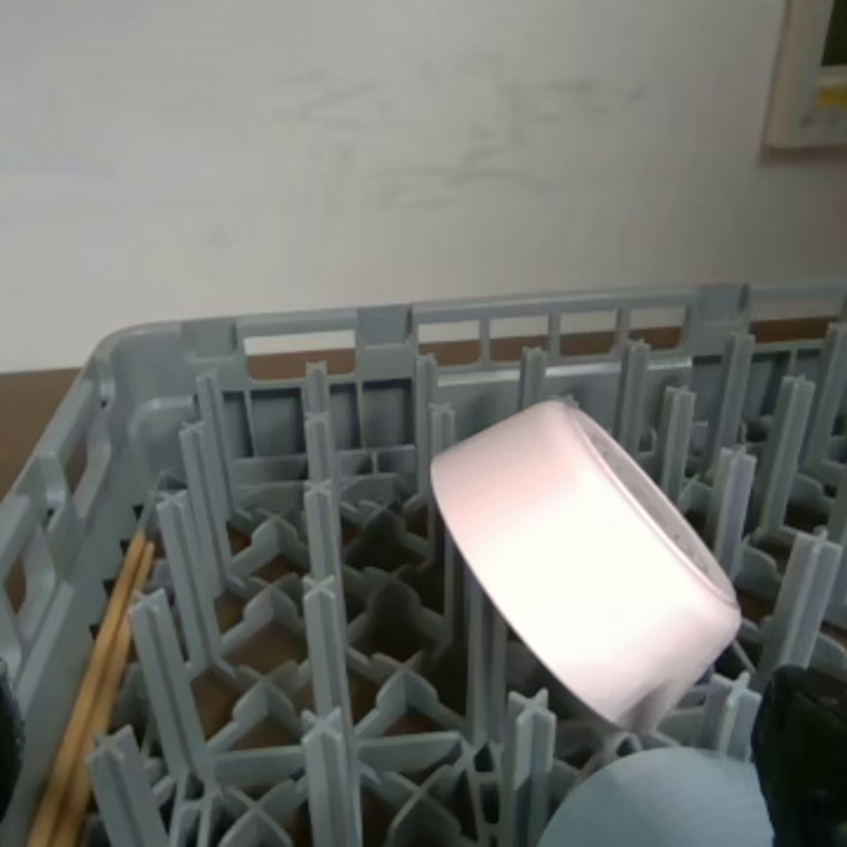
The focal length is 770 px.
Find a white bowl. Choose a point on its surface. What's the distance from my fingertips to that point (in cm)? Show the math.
Where the fingertips would meet: at (375, 701), depth: about 9.5 cm
White bowl: at (589, 561), depth: about 22.1 cm
Ahead = object depth - fingertip depth = 22.1 - 9.5 = 12.6 cm
Right of the fingertips: about 6.2 cm
Down from the fingertips: about 0.6 cm
Straight-line distance = sqrt(ahead^2 + right^2 + down^2) = sqrt(12.6^2 + 6.2^2 + 0.6^2) = 14.1 cm
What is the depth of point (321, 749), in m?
0.190
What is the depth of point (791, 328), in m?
0.454
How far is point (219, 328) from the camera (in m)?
0.418
